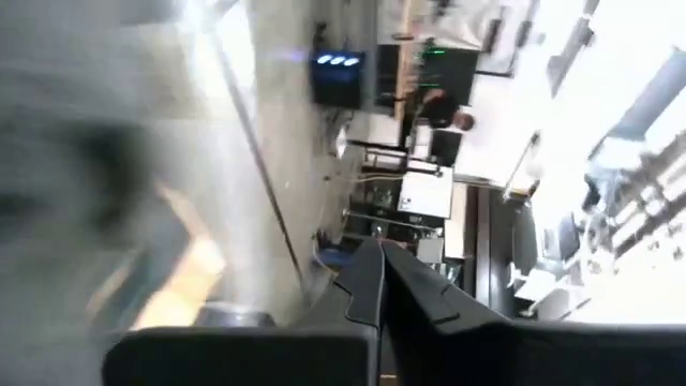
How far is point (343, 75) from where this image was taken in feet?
10.600

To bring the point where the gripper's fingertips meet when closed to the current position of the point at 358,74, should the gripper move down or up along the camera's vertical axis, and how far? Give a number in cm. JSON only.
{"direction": "up", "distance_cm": 110.3}

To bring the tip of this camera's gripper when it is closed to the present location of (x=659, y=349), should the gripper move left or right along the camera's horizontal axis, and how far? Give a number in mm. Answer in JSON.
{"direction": "right", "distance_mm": 22}

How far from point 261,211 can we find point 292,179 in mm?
734

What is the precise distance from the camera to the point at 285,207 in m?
3.171

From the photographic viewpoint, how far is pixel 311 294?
459.8cm

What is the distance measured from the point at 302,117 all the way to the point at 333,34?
2.895ft

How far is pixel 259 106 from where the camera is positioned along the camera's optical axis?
7.780ft

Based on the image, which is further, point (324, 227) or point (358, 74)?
point (324, 227)

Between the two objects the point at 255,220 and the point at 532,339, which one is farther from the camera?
the point at 255,220

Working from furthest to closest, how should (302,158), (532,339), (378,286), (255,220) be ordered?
(302,158)
(255,220)
(378,286)
(532,339)

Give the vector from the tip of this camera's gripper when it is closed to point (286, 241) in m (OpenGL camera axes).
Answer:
(-0.568, -0.434, -3.191)

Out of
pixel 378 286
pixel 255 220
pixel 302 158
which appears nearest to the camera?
pixel 378 286

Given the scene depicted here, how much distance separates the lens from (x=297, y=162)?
3341 millimetres

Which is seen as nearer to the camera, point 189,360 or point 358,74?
point 189,360

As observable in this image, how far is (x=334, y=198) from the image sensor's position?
5075mm

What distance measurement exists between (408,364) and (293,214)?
338.0 centimetres

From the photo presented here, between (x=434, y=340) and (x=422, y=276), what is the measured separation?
21mm

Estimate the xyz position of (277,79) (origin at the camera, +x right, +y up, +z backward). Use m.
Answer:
(-0.509, 0.839, -2.587)

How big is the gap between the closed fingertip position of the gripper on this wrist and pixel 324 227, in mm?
4630

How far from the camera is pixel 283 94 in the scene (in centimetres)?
274.8

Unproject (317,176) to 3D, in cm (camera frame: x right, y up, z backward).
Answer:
(-32.6, 19.8, -407.0)

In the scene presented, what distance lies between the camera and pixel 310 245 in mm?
4187

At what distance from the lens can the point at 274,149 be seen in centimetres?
276.1

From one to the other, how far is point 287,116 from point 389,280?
9.698 feet

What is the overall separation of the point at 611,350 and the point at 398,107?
3.787m

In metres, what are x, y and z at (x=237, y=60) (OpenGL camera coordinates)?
(-0.619, 0.757, -1.991)
